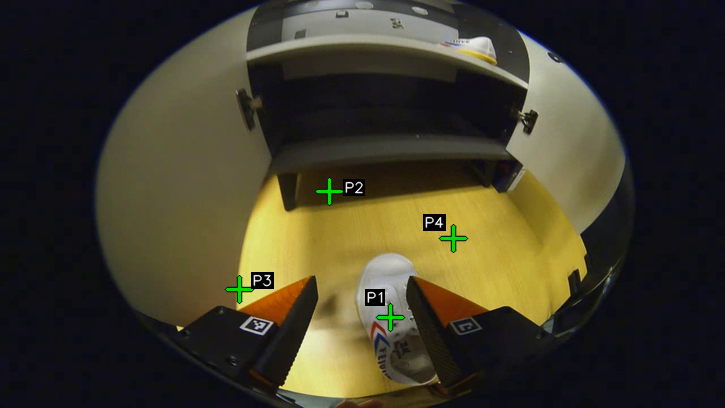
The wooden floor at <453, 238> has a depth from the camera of 27.6 centimeters.
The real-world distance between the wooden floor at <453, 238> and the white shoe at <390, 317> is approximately 18.4 centimeters.
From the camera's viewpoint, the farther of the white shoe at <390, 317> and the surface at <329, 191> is the surface at <329, 191>.
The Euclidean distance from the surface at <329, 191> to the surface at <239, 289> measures 26.4 centimeters.
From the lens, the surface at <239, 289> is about 21.1 centimeters away.
